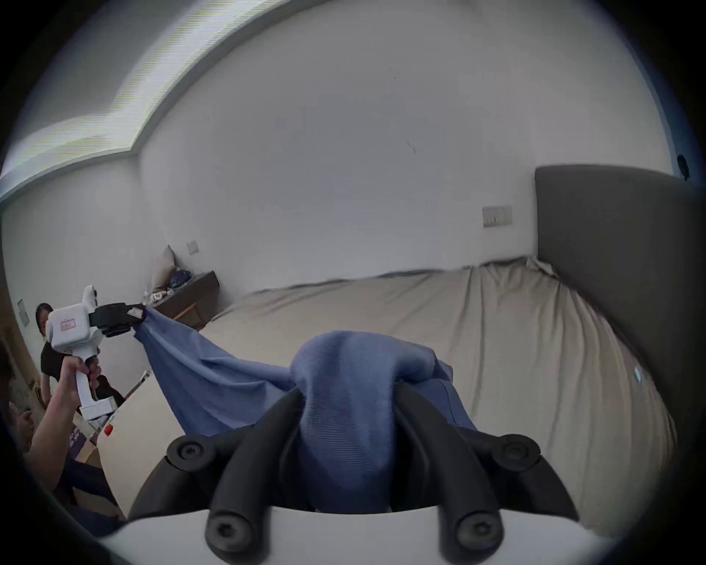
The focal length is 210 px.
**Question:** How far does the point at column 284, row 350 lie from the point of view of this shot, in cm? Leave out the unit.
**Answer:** 74.3

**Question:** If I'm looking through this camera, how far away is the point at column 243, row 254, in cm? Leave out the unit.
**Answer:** 135.8

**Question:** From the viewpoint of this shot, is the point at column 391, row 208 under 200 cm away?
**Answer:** yes

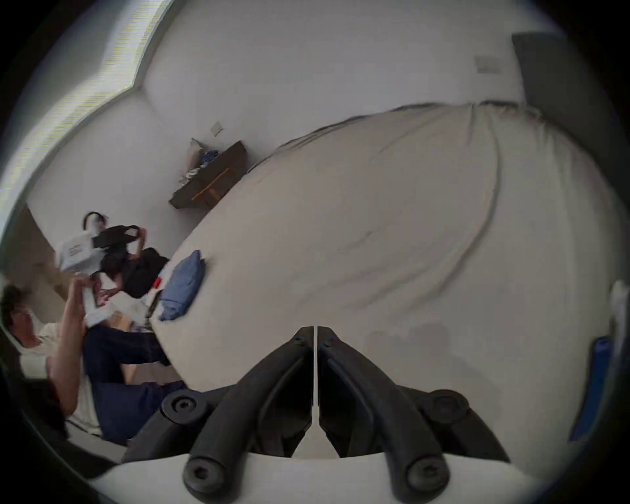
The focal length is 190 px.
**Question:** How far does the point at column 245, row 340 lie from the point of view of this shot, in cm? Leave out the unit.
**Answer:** 29.7

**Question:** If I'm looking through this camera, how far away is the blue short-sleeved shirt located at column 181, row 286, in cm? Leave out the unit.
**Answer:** 47.0

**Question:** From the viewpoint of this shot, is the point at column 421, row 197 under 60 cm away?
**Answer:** yes

